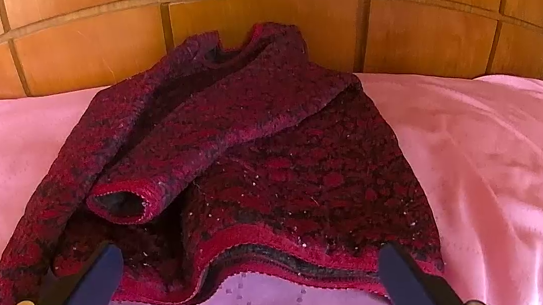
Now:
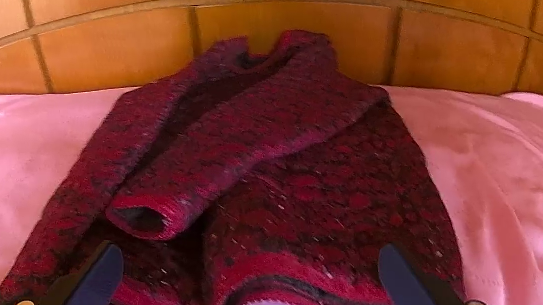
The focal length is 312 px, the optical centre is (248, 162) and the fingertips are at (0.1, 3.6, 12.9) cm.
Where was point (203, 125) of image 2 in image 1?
[178, 115]
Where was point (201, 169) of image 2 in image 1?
[177, 154]
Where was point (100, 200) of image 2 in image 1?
[81, 189]
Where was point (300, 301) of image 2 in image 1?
[278, 272]
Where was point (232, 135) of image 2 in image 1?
[205, 122]
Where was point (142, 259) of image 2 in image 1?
[124, 243]
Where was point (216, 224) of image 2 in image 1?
[193, 203]
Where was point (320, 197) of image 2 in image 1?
[294, 177]
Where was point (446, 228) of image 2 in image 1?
[421, 201]
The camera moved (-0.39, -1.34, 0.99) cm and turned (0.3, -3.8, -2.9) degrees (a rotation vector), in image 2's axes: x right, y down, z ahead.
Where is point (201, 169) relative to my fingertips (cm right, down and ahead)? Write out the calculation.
In image 1: (177, 154)
Lens distortion: small
With the camera's turn undone = (177, 154) rotated by (-0.3, 3.8, 2.9) degrees = (199, 153)
Disparity in y = 153 − 169 = -16 px
Pixels from centre = 153 − 162 = -9 px
Depth = (focal length × move down − pixels from centre × move ahead) ÷ disparity = (312 × (-1.34) − (-9) × 0.99) ÷ (-16) = (-418.08 − (-8.91)) ÷ (-16) = -409.17 ÷ (-16) = 25.6 cm
Right of the camera = (x − centre x) × depth ÷ focal length = (201 − 248) × 25.6 ÷ 312 = -3.9 cm
Down from the camera = (y − centre y) × depth ÷ focal length = (169 − 162) × 25.6 ÷ 312 = 0.6 cm
From the fingertips = (right, down, depth) − fingertips = (-3.9, 0.6, 25.6) − (0.1, 3.6, 12.9) = (-4.0, -3.0, 12.7) cm
If I closed now, would that point be between the fingertips? no
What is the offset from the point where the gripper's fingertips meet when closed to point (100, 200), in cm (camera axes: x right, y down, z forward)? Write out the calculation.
In image 1: (81, 189)
Lens distortion: large, but it mostly cancels out here
With the camera's turn undone = (81, 189) rotated by (-0.3, 3.8, 2.9) degrees = (106, 182)
Disparity in y = 182 − 200 = -18 px
Pixels from centre = 182 − 162 = 20 px
Depth = (focal length × move down − pixels from centre × move ahead) ÷ disparity = (312 × (-1.34) − 20 × 0.99) ÷ (-18) = (-418.08 − 19.8) ÷ (-18) = -437.88 ÷ (-18) = 24.3 cm
Right of the camera ≈ -12.6 cm
Down from the camera ≈ 3.3 cm
From the fingertips = (right, down, depth) − fingertips = (-12.6, 3.3, 24.3) − (0.1, 3.6, 12.9) = (-12.7, -0.3, 11.4) cm
If I closed now, would that point be between the fingertips? no
